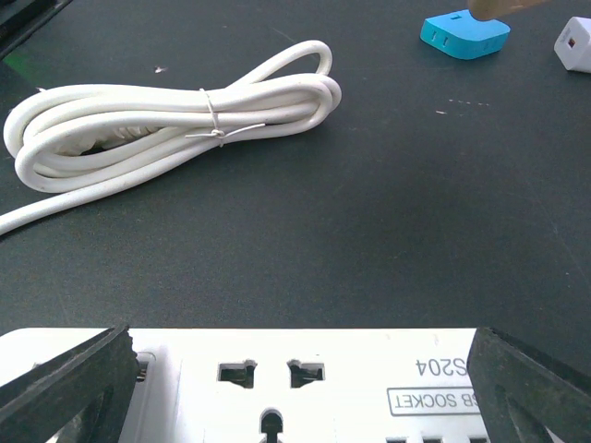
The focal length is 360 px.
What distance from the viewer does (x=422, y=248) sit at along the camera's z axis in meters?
0.169

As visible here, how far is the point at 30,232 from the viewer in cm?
16.2

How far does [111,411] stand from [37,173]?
0.128 meters

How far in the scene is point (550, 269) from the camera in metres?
0.166

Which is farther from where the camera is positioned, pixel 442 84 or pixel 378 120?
pixel 442 84

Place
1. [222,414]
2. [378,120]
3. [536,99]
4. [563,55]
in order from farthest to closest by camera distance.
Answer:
[563,55]
[536,99]
[378,120]
[222,414]

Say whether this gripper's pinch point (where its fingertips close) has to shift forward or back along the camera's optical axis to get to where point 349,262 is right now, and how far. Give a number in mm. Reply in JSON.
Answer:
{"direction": "forward", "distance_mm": 66}

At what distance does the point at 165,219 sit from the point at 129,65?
0.156 metres

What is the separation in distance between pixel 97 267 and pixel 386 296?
123 mm

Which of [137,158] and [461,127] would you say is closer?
[137,158]

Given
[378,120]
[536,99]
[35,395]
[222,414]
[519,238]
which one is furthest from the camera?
[536,99]

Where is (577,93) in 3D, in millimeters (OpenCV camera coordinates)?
(222, -100, 277)

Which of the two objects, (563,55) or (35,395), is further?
(563,55)

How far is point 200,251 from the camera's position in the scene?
16.0 centimetres

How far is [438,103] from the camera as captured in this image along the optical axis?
0.832 feet

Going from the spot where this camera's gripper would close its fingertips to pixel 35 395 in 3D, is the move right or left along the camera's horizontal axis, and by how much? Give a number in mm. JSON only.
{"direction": "left", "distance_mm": 47}

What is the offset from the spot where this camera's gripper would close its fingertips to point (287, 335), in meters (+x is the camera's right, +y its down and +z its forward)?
(-0.004, 0.001, 0.013)

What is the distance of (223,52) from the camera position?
283mm

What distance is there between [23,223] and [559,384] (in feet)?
0.650

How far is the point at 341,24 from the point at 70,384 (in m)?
0.354

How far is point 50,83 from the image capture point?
0.240 meters

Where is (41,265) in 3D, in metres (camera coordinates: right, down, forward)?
(-0.106, 0.018, 0.151)

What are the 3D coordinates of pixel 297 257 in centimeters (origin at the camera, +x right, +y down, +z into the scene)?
(0.3, 1.5, 16.2)

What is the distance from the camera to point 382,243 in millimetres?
170

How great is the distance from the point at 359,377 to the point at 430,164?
0.479ft

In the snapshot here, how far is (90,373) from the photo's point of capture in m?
0.076

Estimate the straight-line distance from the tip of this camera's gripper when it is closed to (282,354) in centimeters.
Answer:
1.2
